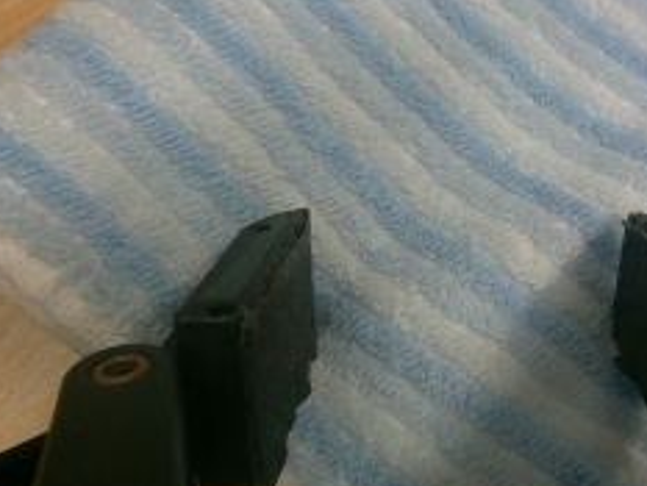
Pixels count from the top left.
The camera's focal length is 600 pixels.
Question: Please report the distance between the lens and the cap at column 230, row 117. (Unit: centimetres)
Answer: No cap in view, so I can't say.

Question: what depth is the surface at column 553, row 204 at
(Unit: centimetres)
Answer: Approximately 9.6 cm.

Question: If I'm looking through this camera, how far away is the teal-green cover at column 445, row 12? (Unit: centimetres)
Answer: This photo doesn't show any teal-green cover.

